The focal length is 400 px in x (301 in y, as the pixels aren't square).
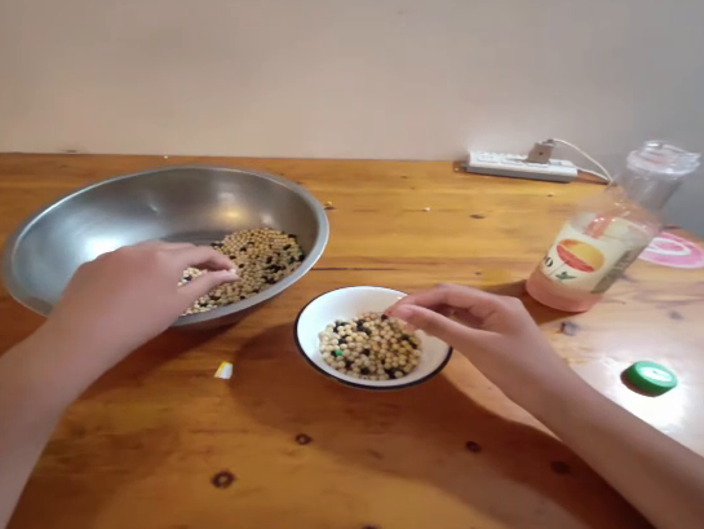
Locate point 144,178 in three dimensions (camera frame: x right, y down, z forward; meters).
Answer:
(-0.200, -0.109, 0.372)

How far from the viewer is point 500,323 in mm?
252

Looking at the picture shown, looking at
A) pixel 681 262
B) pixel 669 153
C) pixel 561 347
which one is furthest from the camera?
pixel 681 262

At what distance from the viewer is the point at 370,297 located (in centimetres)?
34.4

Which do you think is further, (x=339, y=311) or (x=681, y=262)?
(x=681, y=262)

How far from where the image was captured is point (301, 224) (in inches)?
14.67

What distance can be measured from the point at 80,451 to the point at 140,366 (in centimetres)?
7.4

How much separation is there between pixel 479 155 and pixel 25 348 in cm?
68.7

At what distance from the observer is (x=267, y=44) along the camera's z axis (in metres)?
0.593

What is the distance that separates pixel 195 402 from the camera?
11.08 inches

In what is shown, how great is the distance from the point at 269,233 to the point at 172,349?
0.170 metres

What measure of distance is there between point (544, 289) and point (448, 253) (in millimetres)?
110

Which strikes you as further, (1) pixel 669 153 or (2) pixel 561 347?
(2) pixel 561 347

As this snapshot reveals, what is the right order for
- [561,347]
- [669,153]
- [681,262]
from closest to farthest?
[669,153] < [561,347] < [681,262]

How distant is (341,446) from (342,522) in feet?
0.156

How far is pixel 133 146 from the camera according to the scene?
0.649 metres

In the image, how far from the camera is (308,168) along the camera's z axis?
0.645m

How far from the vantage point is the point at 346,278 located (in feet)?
1.344

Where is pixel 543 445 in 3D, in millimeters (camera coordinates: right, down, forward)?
(123, 154, 281)

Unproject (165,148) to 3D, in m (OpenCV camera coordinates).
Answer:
(-0.318, -0.261, 0.653)

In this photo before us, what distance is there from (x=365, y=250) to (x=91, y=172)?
463 millimetres

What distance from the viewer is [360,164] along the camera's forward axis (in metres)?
0.672
